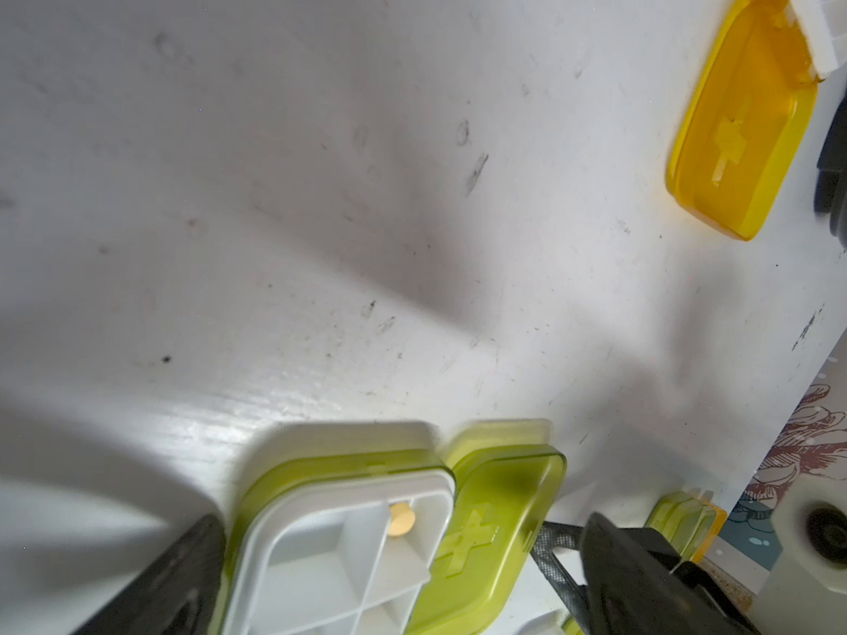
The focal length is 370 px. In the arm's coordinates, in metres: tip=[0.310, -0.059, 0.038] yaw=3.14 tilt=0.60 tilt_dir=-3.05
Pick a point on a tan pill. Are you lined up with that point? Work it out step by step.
Tan pill: pixel (402, 519)
Where the gripper would land if lowered straight down: (380, 502)
Gap right in the picture: about 0.010 m
Gap up in the picture: about -0.017 m
Picture right, in the arm's axes = (cos(yaw), sin(yaw)) = (cos(3.14), sin(3.14)) = (-1.000, 0.002)
Picture up, in the arm's axes = (-sin(yaw), cos(yaw)) = (-0.002, -1.000)
Move = gap right * picture right + gap up * picture up = 0.010 * (-1.000, 0.002) + (-0.017) * (-0.002, -1.000) = (-0.010, 0.017) m
Goal = tip + move = (0.310, -0.059) + (-0.010, 0.017) = (0.300, -0.042) m
Distance to move = sqrt((-0.010)^2 + 0.017^2) = 0.01972 m
Lined up (within 0.02 m)? 0.01972 < 0.02, so yes
